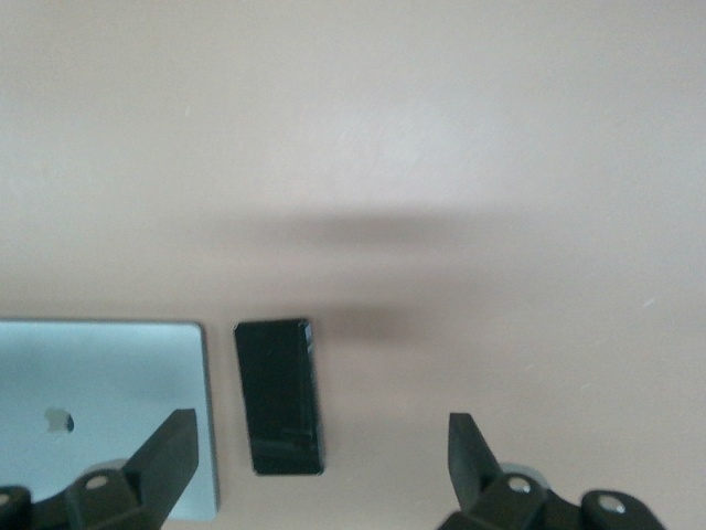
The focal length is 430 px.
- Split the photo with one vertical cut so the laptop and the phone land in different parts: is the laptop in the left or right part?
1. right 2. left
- 2
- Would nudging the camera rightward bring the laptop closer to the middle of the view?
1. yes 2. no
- 2
